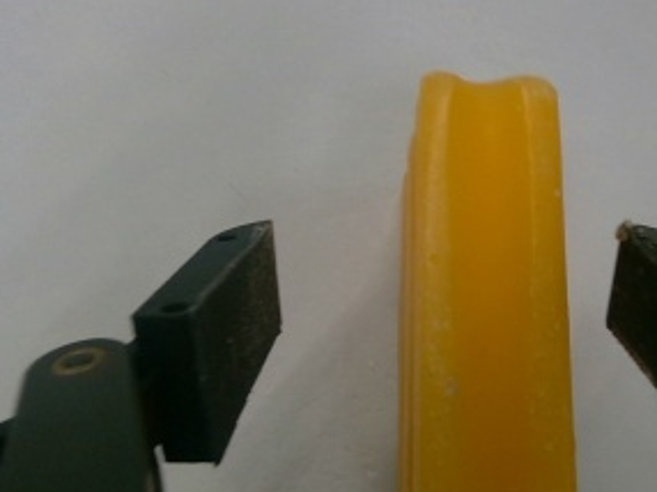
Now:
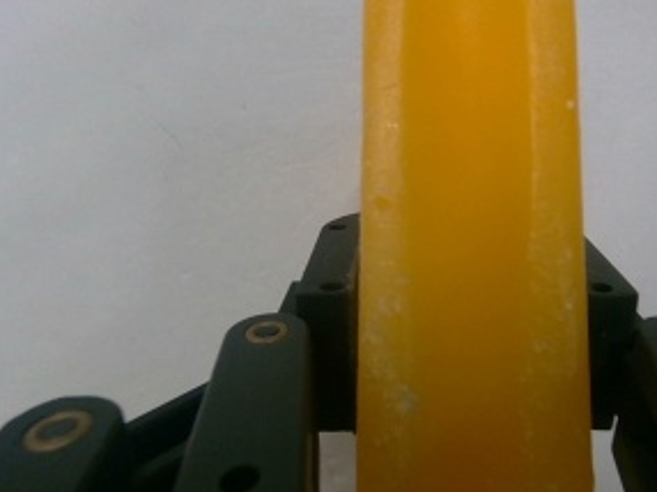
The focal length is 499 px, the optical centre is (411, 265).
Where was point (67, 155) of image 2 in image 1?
[150, 206]
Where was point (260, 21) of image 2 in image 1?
[307, 100]
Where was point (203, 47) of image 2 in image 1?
[260, 120]
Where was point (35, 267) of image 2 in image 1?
[122, 297]
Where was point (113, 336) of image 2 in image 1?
hidden
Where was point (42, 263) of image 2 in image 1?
[128, 293]
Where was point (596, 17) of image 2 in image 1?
[576, 98]
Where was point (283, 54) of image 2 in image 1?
[325, 126]
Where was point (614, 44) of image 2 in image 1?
[591, 120]
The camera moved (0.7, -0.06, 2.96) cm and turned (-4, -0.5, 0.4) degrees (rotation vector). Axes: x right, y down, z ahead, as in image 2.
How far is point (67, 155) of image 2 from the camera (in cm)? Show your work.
In image 1: (150, 206)
Lens distortion: small
With the camera's turn undone = (150, 206) rotated by (4, 0.5, -0.4) degrees = (152, 173)
Parallax in x = 152 − 67 = 85 px
Pixels from centre = 152 − 411 = -259 px
Depth = (focal length × move right − pixels from centre × move ahead) ÷ parallax = (499 × 0.7 − (-259) × 2.96) ÷ 85 = (349.3 − (-766.64)) ÷ 85 = 1115.94 ÷ 85 = 13.1 cm
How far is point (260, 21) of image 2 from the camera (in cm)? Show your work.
In image 1: (307, 100)
Lens distortion: small
With the camera's turn undone = (307, 100) rotated by (4, 0.5, -0.4) degrees = (308, 61)
Parallax in x = 308 − 260 = 48 px
Pixels from centre = 308 − 411 = -103 px
Depth = (focal length × move right − pixels from centre × move ahead) ÷ parallax = (499 × 0.7 − (-103) × 2.96) ÷ 48 = (349.3 − (-304.88)) ÷ 48 = 654.18 ÷ 48 = 13.6 cm
